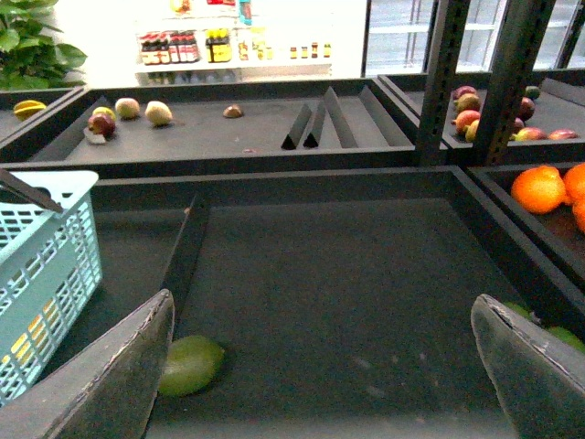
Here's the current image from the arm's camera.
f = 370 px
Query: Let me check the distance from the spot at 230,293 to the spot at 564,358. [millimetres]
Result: 569
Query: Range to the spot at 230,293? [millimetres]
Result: 612
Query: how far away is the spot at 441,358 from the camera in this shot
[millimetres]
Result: 497
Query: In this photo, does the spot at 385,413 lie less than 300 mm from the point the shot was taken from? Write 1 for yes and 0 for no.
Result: 0
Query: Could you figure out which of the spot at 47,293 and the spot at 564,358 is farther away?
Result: spot at 47,293
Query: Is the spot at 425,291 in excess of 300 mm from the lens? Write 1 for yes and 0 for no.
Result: 1
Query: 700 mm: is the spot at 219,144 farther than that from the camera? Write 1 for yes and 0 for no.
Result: 1
